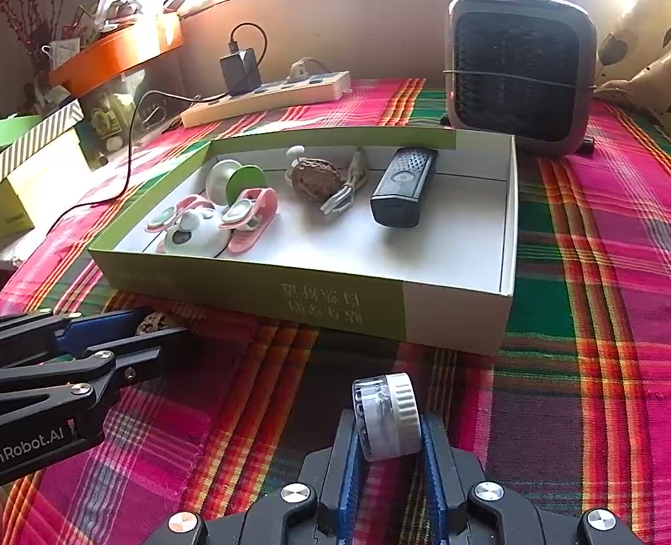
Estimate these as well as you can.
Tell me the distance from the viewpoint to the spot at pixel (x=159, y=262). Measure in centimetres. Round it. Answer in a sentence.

Along the camera's viewing axis, the spot at pixel (x=159, y=262) is 17 centimetres out.

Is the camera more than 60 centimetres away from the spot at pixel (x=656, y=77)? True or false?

false

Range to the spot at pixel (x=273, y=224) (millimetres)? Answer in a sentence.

The z-distance from the camera to the spot at pixel (x=273, y=224) is 233 millimetres.

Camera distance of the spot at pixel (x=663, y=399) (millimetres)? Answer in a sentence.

Seen from the camera, the spot at pixel (x=663, y=399) lies at a depth of 99 millimetres.

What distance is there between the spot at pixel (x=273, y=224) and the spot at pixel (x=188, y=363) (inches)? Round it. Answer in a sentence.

The Euclidean distance from the spot at pixel (x=273, y=224) to the spot at pixel (x=188, y=363) measures 4 inches.

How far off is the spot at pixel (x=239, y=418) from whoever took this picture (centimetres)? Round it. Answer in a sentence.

In camera coordinates, the spot at pixel (x=239, y=418) has a depth of 14 centimetres.

